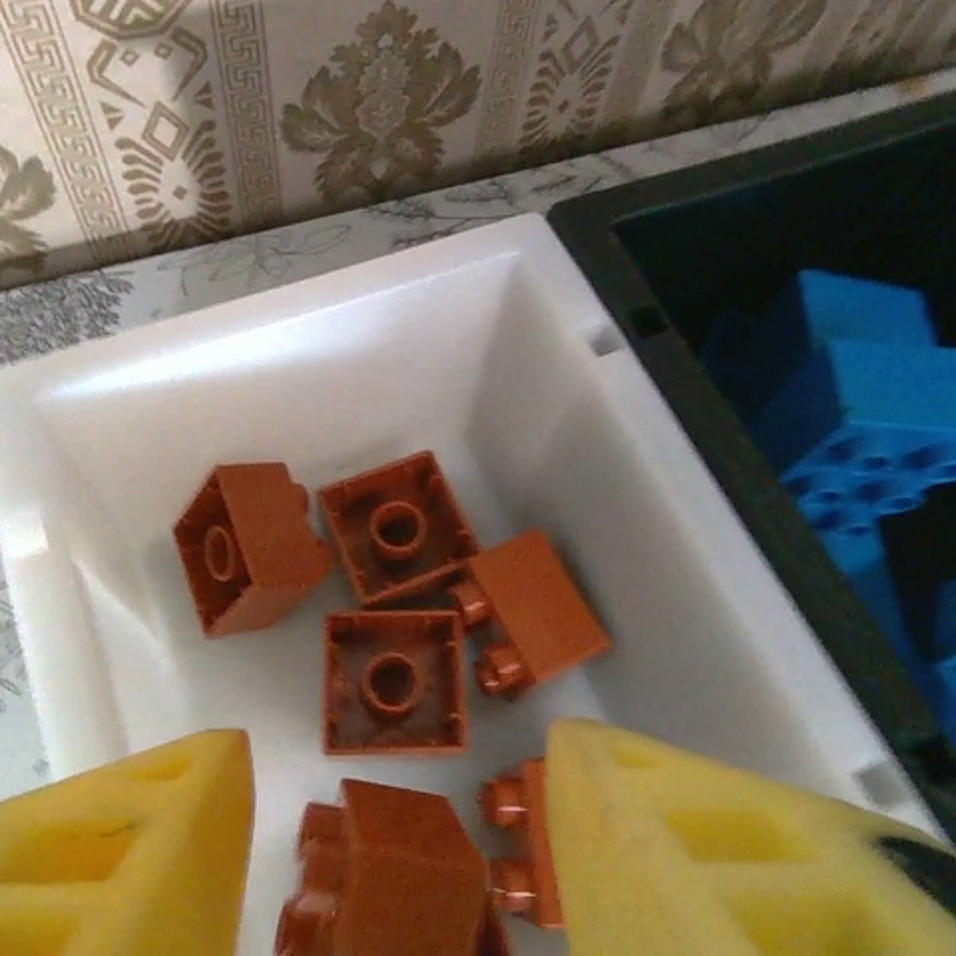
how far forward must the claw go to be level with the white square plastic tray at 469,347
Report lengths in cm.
About 10.6 centimetres, forward only.
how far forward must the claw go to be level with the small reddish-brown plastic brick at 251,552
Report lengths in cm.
About 7.9 centimetres, forward only.
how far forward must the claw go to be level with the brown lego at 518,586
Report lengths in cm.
About 7.8 centimetres, forward only.
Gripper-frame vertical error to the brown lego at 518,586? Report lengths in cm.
Shift 2.7 centimetres down.
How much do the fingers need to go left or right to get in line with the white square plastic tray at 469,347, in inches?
Looks like 0.7 inches right.
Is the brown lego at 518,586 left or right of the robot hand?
Right, that's it.
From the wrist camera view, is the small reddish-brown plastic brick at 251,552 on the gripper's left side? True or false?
true
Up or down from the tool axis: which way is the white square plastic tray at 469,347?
It's up in the gripper's frame.
